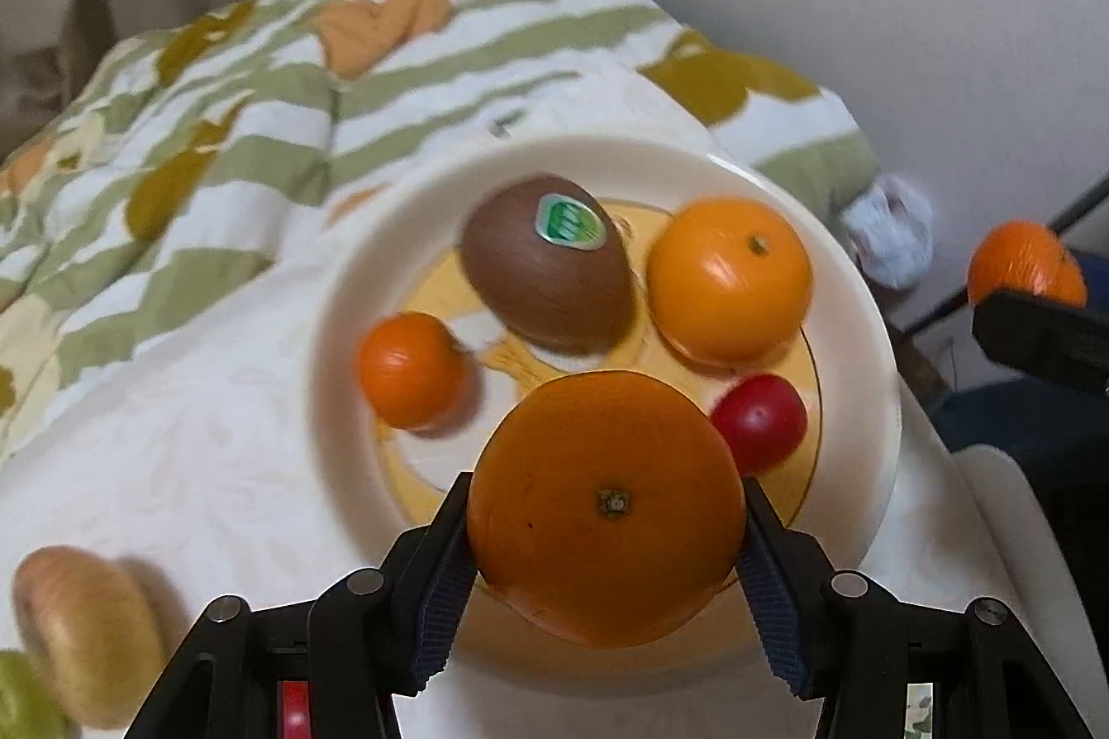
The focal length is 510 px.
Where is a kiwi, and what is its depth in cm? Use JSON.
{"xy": [541, 253], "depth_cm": 15.2}
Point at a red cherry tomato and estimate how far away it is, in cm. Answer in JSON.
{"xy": [758, 417], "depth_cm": 15.2}
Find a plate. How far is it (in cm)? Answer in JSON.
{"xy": [413, 223], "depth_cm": 17.6}
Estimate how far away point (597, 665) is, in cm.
11.7
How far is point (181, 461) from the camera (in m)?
0.151
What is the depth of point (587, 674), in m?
0.113
